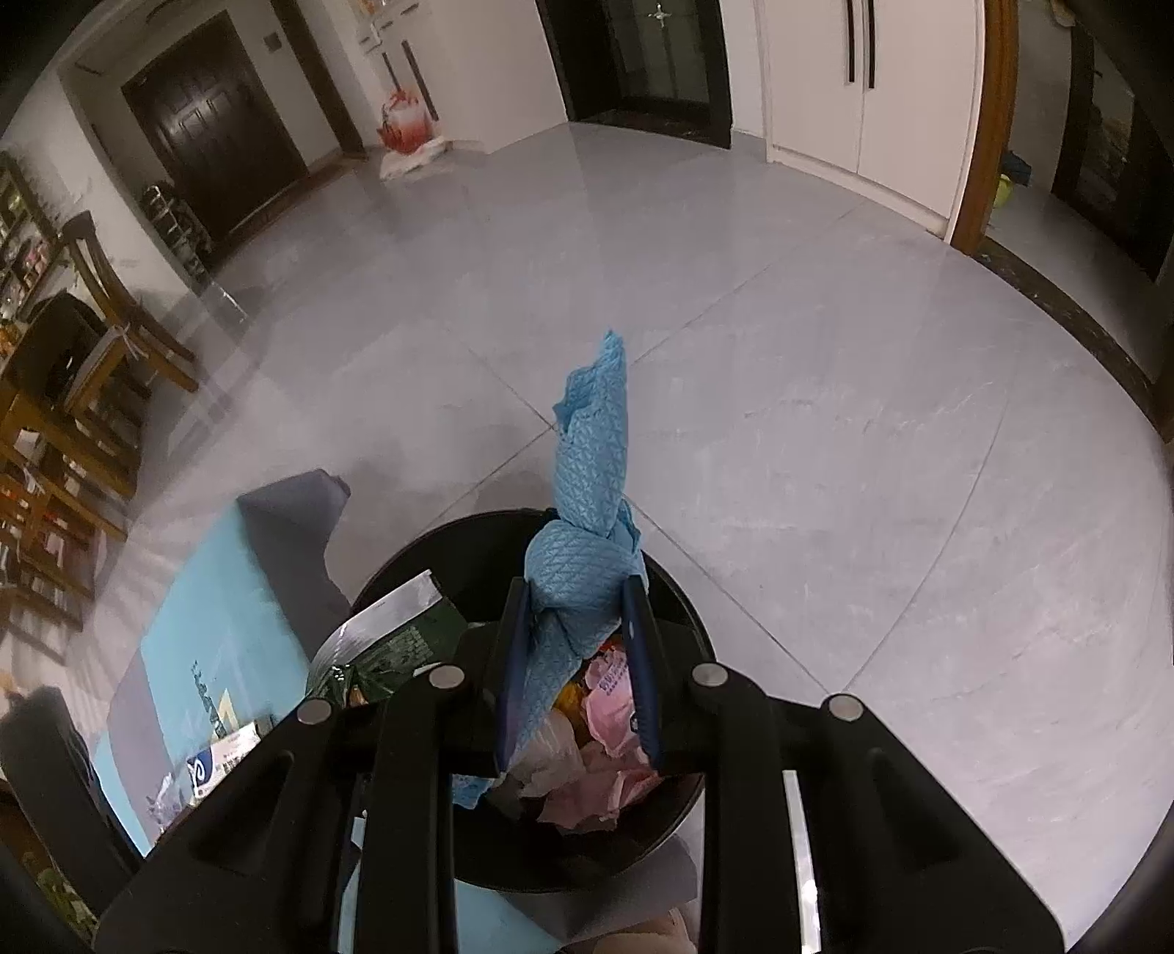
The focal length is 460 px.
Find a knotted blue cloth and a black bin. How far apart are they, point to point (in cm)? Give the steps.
Knotted blue cloth: at (580, 558), depth ≈ 12.3 cm
Black bin: at (475, 555), depth ≈ 29.2 cm
Difference in the image plane ≈ 7.6 cm
Depth difference = 29.2 − 12.3 = 16.9 cm
Total distance = √(difference in the image plane² + depth difference²) = √(7.6² + 16.9²) = 18.5 cm
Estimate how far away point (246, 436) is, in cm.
98.3
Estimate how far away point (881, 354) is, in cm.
70.2
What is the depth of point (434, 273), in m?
1.126
